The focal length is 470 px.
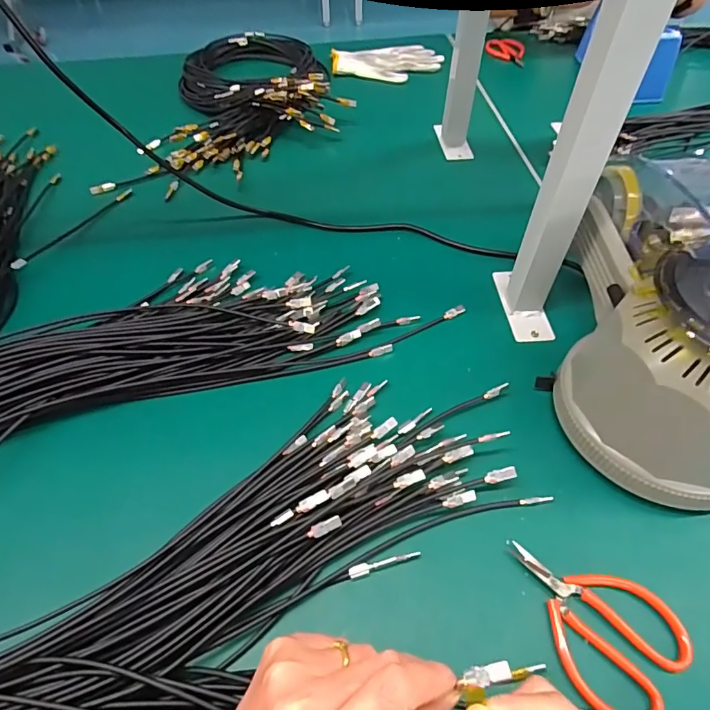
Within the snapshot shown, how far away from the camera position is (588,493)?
35.8 centimetres

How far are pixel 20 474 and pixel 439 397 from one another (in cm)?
35.3

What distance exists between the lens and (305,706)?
191 mm

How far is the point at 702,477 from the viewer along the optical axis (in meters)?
0.34

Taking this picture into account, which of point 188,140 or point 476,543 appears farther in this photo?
point 188,140

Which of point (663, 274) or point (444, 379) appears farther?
point (444, 379)

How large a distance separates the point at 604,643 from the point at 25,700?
34.6 centimetres

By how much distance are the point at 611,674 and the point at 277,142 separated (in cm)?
71.3

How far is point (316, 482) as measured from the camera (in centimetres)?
35.4

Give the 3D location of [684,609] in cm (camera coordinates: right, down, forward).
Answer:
(22.1, 17.0, 31.7)

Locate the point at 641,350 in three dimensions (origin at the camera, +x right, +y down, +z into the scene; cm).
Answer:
(19.0, -0.3, 31.4)

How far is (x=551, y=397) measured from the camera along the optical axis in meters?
0.41

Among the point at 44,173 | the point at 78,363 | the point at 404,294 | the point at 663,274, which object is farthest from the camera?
the point at 44,173

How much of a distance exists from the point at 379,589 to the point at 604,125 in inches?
14.13

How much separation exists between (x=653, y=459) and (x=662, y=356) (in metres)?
0.09

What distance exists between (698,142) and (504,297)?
479mm

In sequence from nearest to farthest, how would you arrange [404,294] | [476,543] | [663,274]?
[663,274], [476,543], [404,294]

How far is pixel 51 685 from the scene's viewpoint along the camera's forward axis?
10.72 inches

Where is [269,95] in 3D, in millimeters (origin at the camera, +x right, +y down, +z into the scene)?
(-126, -383, 697)

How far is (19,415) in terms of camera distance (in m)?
0.39

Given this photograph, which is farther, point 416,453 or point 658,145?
point 658,145

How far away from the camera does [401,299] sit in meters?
0.49

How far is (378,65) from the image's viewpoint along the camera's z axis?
880 mm
